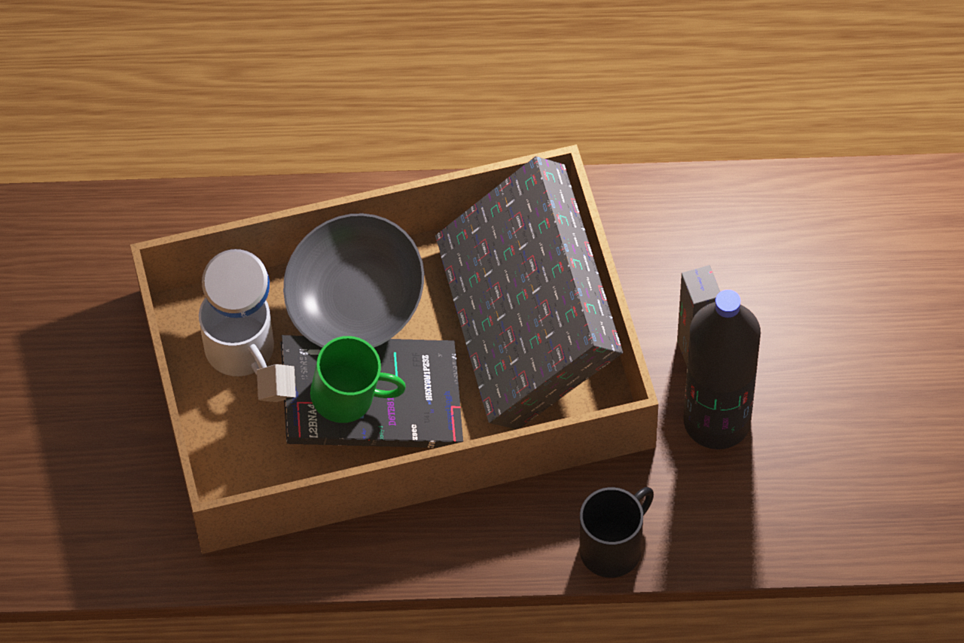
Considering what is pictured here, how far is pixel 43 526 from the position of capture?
436.7cm

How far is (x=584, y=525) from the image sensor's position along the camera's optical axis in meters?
4.25

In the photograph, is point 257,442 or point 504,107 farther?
point 504,107

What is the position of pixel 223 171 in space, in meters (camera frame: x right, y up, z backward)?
(-0.417, 0.242, -5.496)

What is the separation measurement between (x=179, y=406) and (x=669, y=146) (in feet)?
4.35

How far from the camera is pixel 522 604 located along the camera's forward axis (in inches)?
170.37

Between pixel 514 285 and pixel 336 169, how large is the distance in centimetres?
114.7

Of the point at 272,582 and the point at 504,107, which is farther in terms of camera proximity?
the point at 504,107

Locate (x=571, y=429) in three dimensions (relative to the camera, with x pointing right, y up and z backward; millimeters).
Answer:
(114, -136, -4304)

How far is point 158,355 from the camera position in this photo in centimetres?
435.0

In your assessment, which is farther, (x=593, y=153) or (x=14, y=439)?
(x=593, y=153)

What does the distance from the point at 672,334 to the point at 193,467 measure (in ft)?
2.14

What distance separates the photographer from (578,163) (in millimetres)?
4481

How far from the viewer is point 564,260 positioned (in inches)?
170.88

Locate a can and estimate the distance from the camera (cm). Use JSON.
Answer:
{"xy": [236, 283], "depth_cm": 439.6}

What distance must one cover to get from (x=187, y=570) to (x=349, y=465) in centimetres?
25.1

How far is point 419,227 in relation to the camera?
455.7 cm

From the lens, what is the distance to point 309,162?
5501 millimetres

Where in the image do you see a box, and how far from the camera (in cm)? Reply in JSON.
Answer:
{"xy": [528, 294], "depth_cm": 437.6}
